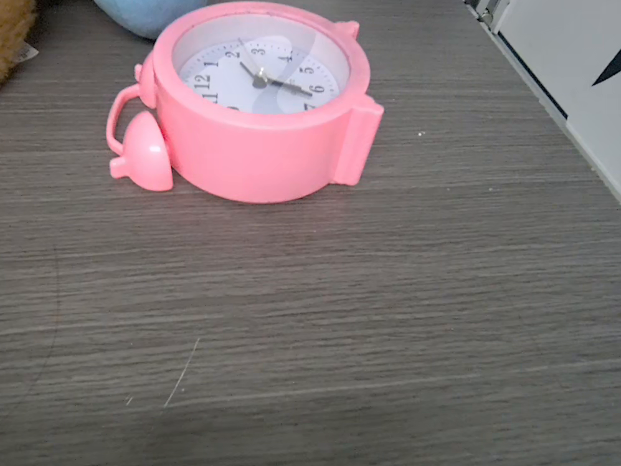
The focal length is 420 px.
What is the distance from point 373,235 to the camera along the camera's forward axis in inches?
8.28

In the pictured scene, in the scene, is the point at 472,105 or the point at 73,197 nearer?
the point at 73,197

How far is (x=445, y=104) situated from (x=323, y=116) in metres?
0.157

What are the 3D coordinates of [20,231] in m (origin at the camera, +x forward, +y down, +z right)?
(0.166, -0.001, -0.127)

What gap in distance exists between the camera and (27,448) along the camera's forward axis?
11.8 cm

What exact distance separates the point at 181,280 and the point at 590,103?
0.367m

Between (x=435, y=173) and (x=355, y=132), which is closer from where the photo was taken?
(x=355, y=132)

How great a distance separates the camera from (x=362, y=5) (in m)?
0.396

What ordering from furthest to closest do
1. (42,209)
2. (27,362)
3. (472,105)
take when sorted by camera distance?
(472,105)
(42,209)
(27,362)

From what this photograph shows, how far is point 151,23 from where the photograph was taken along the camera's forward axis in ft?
0.820

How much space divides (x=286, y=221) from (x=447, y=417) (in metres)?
0.102

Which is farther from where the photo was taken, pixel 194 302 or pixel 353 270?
pixel 353 270

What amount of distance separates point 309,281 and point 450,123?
0.164 m

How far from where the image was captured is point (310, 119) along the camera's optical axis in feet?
0.586

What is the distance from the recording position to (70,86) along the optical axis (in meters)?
0.232

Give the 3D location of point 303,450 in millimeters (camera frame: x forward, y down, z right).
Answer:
(140, 70, -3)

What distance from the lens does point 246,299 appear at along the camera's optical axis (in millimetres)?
171

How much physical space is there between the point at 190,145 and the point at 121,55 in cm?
12.3

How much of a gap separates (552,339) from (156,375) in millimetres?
168

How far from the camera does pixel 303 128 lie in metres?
0.176

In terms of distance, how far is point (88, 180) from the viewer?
19.2 centimetres

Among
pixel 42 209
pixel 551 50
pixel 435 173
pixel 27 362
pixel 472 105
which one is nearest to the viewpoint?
pixel 27 362

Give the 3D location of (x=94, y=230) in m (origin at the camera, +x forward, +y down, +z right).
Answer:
(0.175, -0.001, -0.097)
